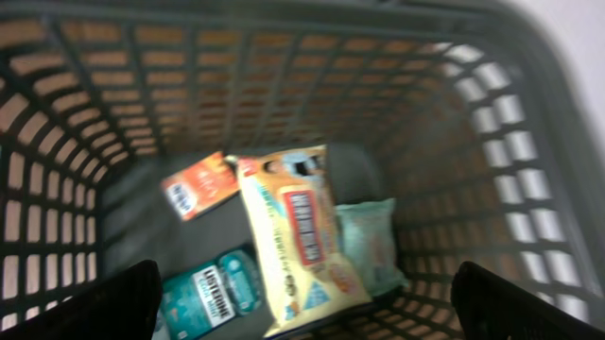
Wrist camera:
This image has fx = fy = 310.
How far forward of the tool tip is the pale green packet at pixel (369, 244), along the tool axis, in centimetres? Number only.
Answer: 23.7
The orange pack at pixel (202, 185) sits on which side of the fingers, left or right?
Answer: left
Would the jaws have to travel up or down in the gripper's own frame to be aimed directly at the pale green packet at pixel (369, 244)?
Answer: down
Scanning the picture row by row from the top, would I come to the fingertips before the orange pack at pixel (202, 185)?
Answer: no
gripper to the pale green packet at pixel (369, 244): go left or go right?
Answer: right
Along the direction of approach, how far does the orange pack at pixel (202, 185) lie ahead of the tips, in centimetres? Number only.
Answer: 23.6
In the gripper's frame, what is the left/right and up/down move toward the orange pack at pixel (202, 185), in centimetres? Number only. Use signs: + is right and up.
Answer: [-11.6, -9.7]
